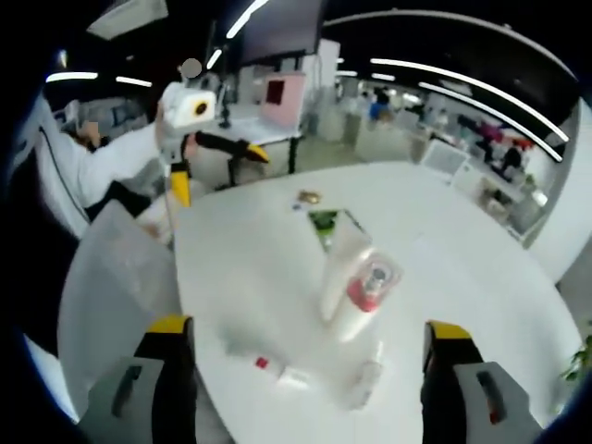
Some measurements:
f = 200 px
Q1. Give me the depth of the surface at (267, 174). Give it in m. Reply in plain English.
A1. About 2.01 meters from the camera.

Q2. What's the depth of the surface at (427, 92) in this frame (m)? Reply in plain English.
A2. I'd estimate 2.46 meters.

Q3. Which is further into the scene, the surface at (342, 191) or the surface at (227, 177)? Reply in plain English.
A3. Looks like the surface at (227, 177).

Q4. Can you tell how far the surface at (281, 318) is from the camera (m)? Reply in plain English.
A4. Its depth is about 0.30 meters.

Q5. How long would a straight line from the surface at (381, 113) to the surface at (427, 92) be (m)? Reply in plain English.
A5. They're about 1.37 meters apart.

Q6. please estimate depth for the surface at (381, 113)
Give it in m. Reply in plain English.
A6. Roughly 2.45 meters.

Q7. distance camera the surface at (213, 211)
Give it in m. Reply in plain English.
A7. 0.50 meters.

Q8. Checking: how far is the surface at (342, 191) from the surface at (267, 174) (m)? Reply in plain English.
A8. roughly 1.56 meters

